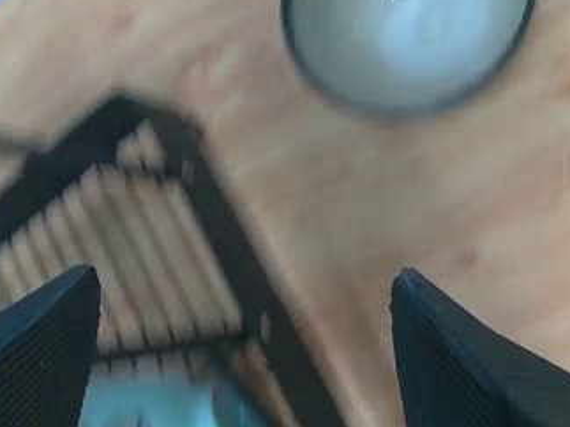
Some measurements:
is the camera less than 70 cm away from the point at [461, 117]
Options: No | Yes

Yes

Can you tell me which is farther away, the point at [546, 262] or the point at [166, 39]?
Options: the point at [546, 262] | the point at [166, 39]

the point at [166, 39]

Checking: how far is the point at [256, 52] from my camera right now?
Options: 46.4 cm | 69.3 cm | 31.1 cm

46.4 cm

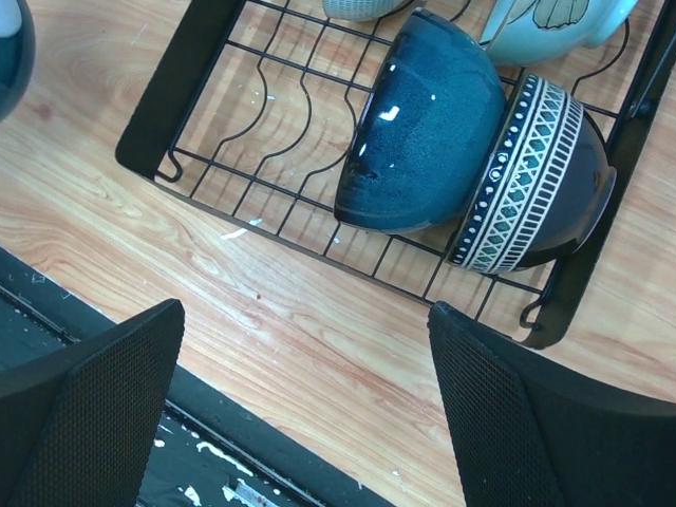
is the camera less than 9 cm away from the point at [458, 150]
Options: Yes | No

No

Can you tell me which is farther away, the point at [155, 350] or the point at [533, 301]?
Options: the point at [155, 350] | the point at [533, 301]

the point at [533, 301]

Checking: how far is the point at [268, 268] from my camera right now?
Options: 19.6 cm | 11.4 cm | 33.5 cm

33.5 cm

